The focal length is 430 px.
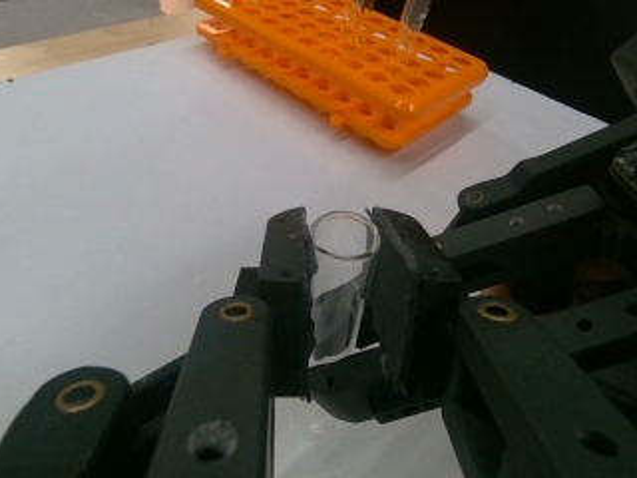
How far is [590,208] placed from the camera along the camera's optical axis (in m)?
0.117

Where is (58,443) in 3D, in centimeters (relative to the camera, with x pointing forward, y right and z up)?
(5.0, -3.1, -2.5)

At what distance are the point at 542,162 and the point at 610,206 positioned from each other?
0.022 m

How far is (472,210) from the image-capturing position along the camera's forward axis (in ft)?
0.448

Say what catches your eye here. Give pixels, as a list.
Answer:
- clear test tube [341,269]

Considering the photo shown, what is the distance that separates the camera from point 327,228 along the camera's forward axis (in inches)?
4.07

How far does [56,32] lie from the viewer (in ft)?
5.746

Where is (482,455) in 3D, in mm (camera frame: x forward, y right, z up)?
(70, 26, -34)

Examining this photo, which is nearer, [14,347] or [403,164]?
[14,347]

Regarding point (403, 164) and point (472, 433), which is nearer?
point (472, 433)

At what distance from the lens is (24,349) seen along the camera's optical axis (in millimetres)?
187

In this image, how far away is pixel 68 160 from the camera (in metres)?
0.275

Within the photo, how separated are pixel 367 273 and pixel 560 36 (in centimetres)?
88.3

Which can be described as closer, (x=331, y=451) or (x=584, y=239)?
(x=584, y=239)

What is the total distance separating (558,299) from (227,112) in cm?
27.5

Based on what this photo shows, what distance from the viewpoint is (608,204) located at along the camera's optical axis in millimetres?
119

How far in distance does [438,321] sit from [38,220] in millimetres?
241

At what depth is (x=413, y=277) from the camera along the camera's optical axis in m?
0.080
